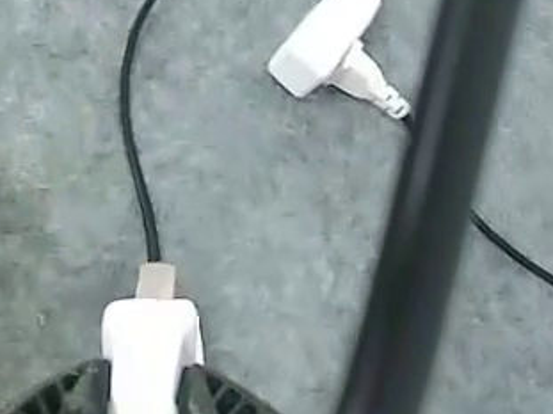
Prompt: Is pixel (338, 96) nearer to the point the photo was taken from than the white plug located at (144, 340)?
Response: Nope.

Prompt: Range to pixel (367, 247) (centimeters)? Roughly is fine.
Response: Pixel (367, 247) sits about 35 cm away.

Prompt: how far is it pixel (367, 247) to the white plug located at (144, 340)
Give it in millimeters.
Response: The distance is about 215 mm.

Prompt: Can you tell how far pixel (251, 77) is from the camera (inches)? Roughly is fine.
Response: Close to 14 in.

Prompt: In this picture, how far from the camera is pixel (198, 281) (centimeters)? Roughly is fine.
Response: Looks like 32 cm.

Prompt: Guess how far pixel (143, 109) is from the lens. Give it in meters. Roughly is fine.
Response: Close to 0.33 m.

